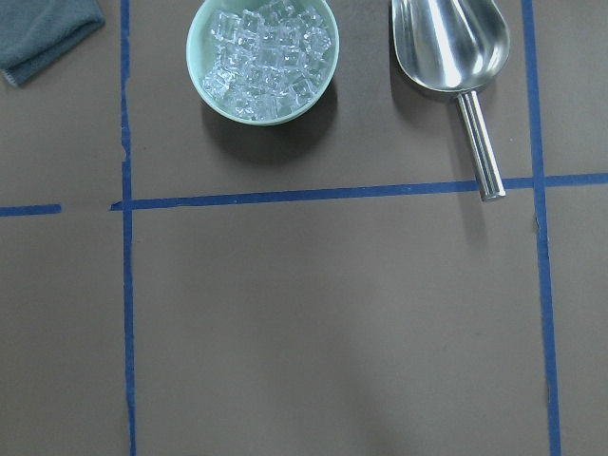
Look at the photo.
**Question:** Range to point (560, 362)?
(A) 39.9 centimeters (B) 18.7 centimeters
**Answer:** A

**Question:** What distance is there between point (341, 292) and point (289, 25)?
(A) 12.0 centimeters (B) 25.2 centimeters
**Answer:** B

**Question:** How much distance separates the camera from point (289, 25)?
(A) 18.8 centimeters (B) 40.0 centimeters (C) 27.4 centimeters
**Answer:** B

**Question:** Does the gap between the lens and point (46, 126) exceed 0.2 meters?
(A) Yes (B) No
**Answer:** A

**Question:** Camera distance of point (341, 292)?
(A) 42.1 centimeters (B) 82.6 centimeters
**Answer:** A

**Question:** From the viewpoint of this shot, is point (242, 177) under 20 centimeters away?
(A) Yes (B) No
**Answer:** B

